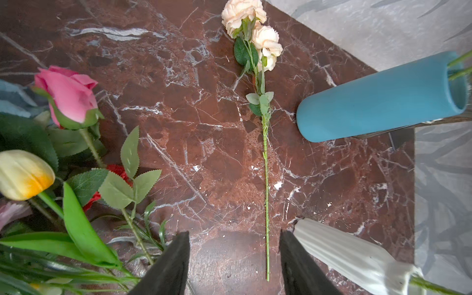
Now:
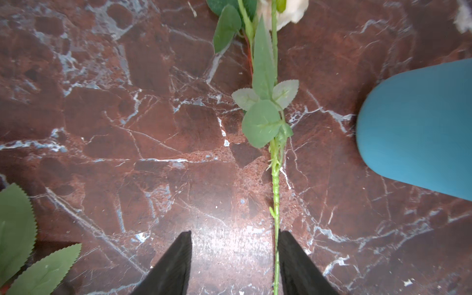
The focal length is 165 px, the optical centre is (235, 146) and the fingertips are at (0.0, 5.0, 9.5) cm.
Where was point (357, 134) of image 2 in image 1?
[297, 122]
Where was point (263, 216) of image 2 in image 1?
[258, 160]
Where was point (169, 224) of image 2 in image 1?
[212, 161]
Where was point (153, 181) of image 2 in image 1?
[205, 136]
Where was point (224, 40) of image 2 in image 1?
[241, 72]
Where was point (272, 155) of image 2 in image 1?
[263, 125]
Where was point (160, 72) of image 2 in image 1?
[212, 83]
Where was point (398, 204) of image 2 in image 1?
[318, 159]
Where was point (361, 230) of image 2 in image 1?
[304, 172]
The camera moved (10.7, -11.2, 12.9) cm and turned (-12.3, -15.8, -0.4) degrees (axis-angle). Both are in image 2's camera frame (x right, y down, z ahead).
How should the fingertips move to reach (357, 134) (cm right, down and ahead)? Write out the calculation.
Same point in image 1: (297, 122)
Lens distortion: small, but non-square pixels can throw off triangulation
Estimated depth ≈ 16.7 cm
Right of the camera = (x − centre x) × depth / focal length = (357 − 235) × 16.7 / 165 = 12.3 cm
Down from the camera = (y − centre y) × depth / focal length = (134 − 146) × 16.7 / 165 = -1.2 cm
From the fingertips = (right, down, depth) − fingertips = (12.3, -1.2, 16.7) − (0.0, 5.0, 9.5) = (12.3, -6.2, 7.2) cm
Would the fingertips close on that exact spot? no
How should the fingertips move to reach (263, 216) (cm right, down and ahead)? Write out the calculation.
Same point in image 1: (258, 160)
Lens distortion: small
With the camera's turn undone = (258, 160) rotated by (12.3, 15.8, 0.4) degrees = (308, 124)
Parallax in y = 124 − 216 = -92 px
Pixels from centre = 124 − 146 = -22 px
Depth = (focal length × move down − pixels from centre × move ahead) / parallax = (165 × (-11.2) − (-22) × 12.9) / (-92) = (-1848 − (-283.8)) / (-92) = -1564.2 / (-92) = 17.0 cm
Right of the camera ≈ 2.9 cm
Down from the camera ≈ 6.8 cm
From the fingertips = (right, down, depth) − fingertips = (2.9, 6.8, 17.0) − (0.0, 5.0, 9.5) = (2.9, 1.8, 7.5) cm
Would the fingertips close on that exact spot? no
